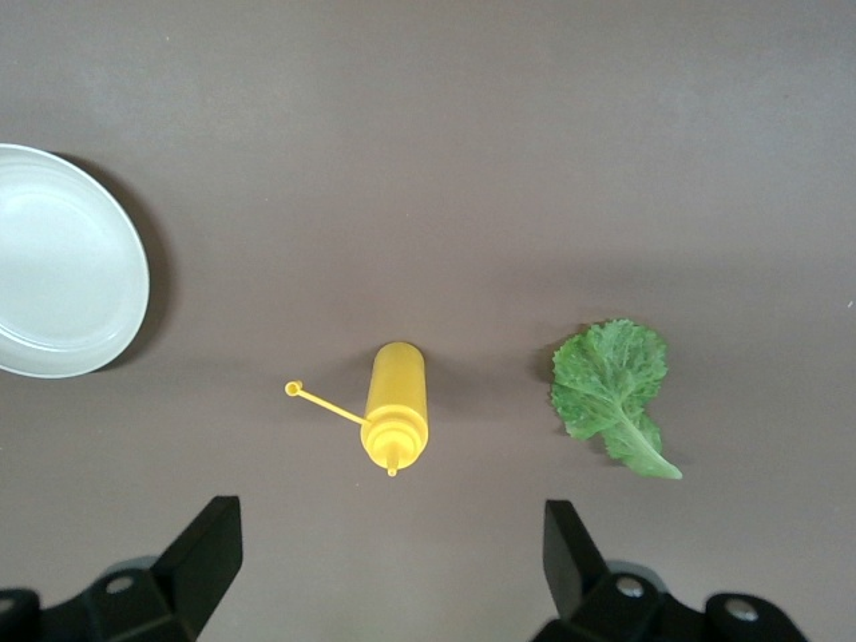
Would pulling the yellow squeeze bottle located at <393, 434> toward the leaf located at <610, 368> mean dragging it to the left in the image?
A: yes
B: no
B
Which direction, right or left in the image, do you nudge the yellow squeeze bottle located at <393, 434> to move it nearer the leaf located at <610, 368>?
A: left
B: right
B
